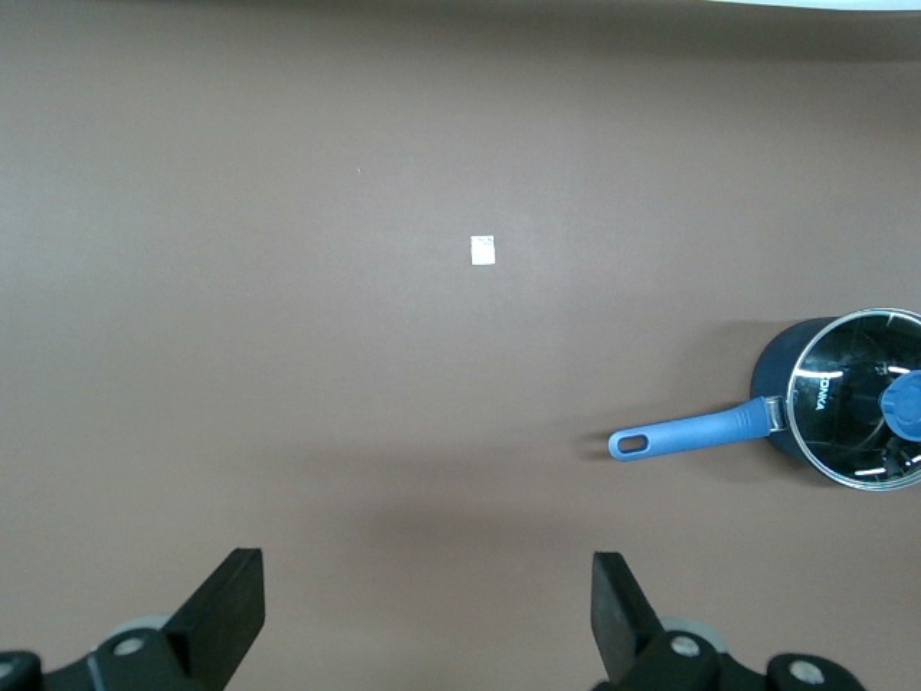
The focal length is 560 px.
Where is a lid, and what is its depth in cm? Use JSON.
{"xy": [861, 445], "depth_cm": 52.6}
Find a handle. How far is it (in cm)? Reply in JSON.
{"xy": [750, 421], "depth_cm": 52.6}
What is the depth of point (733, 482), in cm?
60.6
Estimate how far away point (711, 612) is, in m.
0.610
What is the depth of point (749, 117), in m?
0.591
